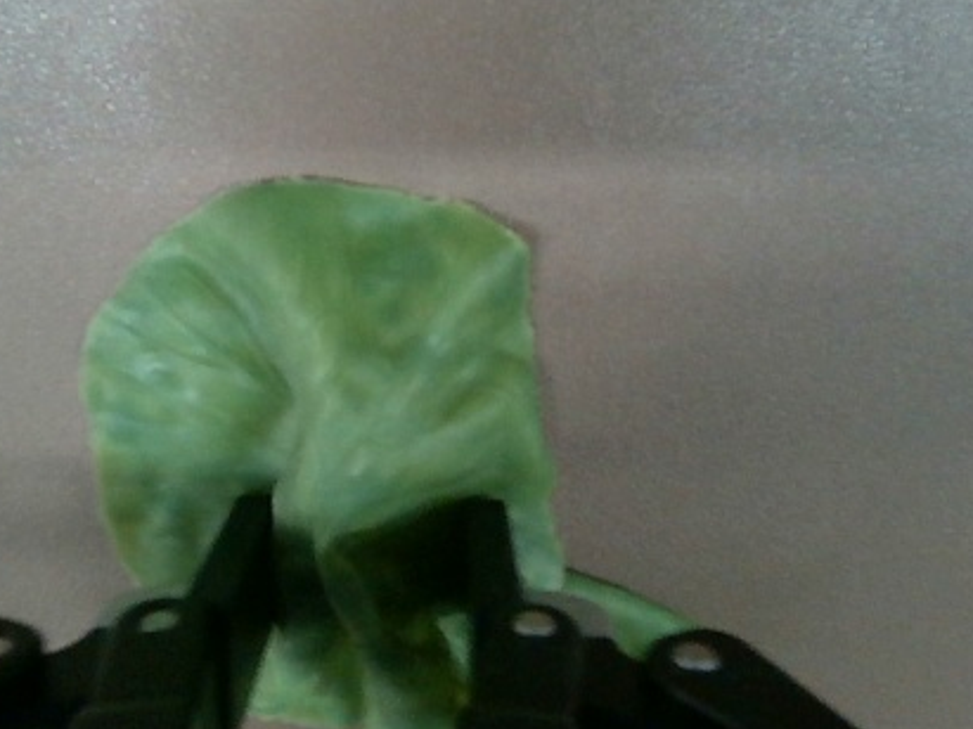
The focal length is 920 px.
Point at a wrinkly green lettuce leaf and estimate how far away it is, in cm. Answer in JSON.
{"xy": [320, 342], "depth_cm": 13.6}
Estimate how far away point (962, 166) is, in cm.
15.4
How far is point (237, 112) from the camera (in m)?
0.146
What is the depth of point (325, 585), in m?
0.138
